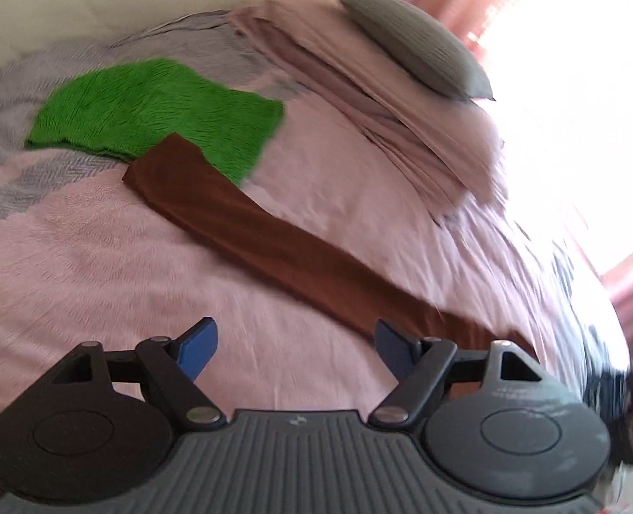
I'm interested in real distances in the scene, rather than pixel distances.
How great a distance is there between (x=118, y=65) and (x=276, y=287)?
431 mm

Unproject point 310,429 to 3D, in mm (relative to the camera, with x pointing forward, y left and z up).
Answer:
(58, 1, -35)

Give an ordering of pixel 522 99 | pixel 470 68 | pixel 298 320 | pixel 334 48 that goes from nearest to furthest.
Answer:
1. pixel 298 320
2. pixel 470 68
3. pixel 334 48
4. pixel 522 99

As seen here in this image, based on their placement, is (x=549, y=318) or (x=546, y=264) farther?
(x=546, y=264)

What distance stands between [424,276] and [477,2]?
5.071ft

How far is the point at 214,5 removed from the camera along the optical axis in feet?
1.93

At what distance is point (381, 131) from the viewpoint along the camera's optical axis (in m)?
0.62

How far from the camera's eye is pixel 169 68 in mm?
405

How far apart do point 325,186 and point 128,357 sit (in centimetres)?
43.3

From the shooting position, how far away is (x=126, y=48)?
17.19 inches

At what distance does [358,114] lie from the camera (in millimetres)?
622

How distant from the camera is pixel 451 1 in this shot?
3.724 feet

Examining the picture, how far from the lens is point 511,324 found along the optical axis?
0.54m

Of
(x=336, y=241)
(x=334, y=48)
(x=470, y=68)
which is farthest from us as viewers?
(x=334, y=48)

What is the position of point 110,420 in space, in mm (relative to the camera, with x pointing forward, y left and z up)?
(51, 43, -35)

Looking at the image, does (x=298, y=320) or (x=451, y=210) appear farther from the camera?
(x=451, y=210)

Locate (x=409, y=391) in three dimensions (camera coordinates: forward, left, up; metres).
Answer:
(0.072, -0.023, -0.033)

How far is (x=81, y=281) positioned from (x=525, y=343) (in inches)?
27.07

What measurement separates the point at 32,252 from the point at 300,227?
33.1 centimetres

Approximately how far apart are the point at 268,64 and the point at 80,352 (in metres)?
0.68

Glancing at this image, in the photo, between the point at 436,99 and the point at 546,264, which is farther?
the point at 546,264

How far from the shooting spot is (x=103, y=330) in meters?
0.23

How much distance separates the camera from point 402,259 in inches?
18.89
